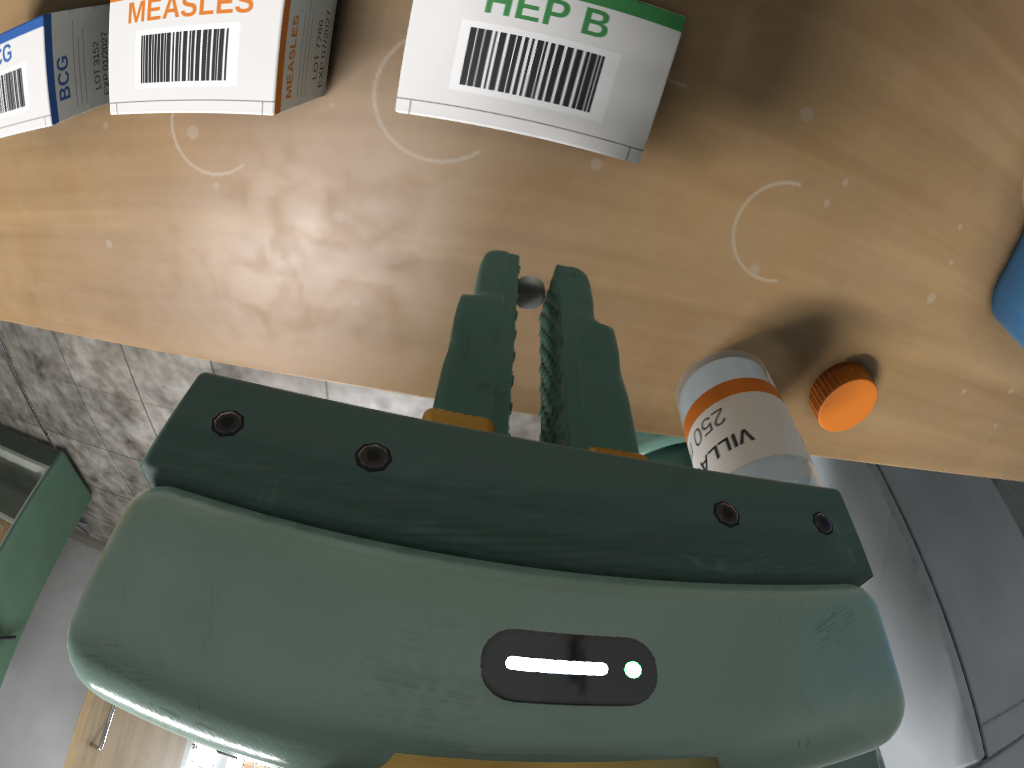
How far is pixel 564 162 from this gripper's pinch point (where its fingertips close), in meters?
0.086

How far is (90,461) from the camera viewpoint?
5.801 ft

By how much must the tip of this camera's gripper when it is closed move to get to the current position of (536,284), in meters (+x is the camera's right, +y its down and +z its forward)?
(0.002, 0.000, -0.005)

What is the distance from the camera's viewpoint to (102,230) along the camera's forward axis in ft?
0.716

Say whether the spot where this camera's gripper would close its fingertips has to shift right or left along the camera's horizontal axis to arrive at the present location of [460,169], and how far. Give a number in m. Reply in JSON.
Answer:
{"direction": "left", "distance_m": 0.029}

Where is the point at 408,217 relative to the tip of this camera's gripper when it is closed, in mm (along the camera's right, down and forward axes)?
(-55, -49, 70)

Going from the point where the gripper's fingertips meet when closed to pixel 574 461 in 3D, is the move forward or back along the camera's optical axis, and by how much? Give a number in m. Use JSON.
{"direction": "back", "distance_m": 0.082}

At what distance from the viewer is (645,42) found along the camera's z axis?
0.410ft

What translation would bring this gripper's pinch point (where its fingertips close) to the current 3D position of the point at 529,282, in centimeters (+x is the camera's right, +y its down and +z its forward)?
(0.0, 0.0, -0.5)

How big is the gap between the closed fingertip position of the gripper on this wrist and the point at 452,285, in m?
0.102

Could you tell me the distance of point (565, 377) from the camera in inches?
4.07

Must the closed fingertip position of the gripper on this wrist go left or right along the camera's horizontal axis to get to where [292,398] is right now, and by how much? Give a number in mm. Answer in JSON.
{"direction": "left", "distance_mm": 36}

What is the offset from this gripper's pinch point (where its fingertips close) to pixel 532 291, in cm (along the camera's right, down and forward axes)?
(0.1, 0.2, -0.4)

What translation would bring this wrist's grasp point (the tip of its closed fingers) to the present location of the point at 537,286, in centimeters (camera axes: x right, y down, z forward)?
(0.2, 0.1, -0.5)

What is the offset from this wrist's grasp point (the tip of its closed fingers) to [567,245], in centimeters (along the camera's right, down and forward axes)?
(2.1, -3.6, 7.7)

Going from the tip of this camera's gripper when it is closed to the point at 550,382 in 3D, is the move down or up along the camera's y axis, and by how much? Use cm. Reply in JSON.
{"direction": "down", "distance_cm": 3.0}

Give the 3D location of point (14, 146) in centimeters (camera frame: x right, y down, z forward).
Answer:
(-32.3, -15.4, 17.2)
